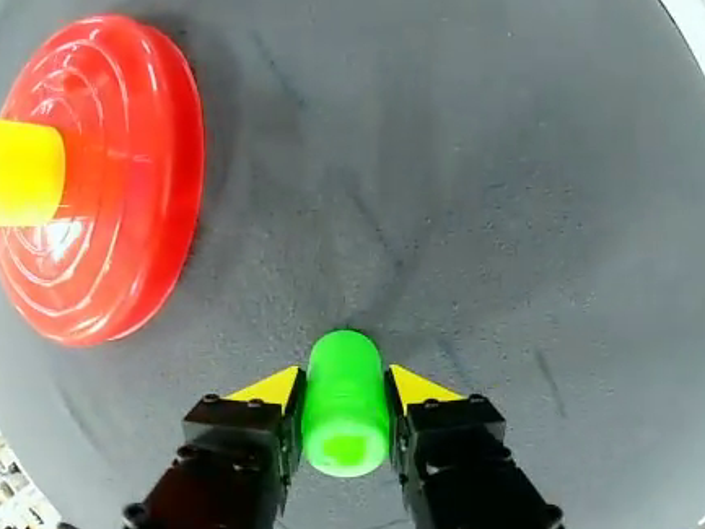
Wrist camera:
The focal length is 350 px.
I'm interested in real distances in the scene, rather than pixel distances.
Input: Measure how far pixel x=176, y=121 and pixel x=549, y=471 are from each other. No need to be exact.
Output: 9 inches.
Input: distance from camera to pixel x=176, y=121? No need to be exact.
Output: 4 inches.
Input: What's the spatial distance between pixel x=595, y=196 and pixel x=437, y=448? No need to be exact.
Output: 5 inches.
